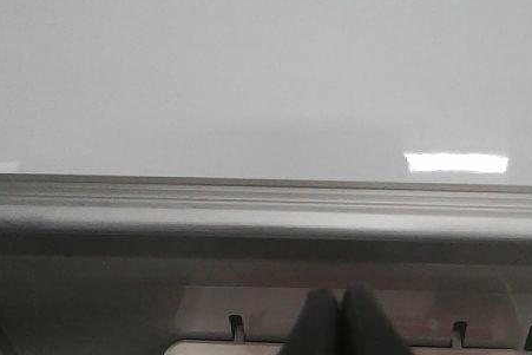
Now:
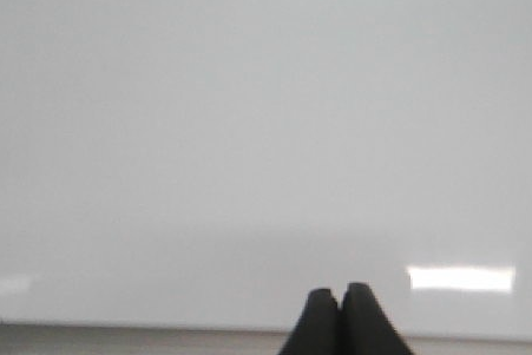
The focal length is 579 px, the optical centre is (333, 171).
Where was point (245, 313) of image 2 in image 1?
[229, 164]
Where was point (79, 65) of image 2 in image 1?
out of view
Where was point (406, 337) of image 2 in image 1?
[402, 188]
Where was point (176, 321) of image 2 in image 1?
[154, 172]
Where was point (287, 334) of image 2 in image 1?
[274, 184]
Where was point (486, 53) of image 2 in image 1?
out of view
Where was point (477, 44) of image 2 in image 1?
out of view
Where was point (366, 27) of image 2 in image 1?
out of view
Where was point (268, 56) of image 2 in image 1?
out of view
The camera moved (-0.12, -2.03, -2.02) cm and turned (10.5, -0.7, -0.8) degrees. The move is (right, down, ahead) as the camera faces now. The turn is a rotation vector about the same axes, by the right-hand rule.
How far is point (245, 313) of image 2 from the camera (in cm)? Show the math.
Same point in image 1: (229, 164)
Lens distortion: small
Corrected for the turn = (229, 164) rotated by (-10.5, 0.7, 0.8) degrees = (234, 270)
Shift in y = 270 - 313 = -43 px
Pixels from centre = 270 - 171 = 99 px
Depth = (focal length * move down - pixels from centre * move ahead) / shift = (579 * (-2.03) - 99 * (-2.02)) / (-43) = (-1175.37 - (-199.98)) / (-43) = -975.39 / (-43) = 22.7 cm
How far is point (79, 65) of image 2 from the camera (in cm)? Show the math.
Same point in image 1: out of view, so can't triangulate
Depth by eye: about 25.8 cm
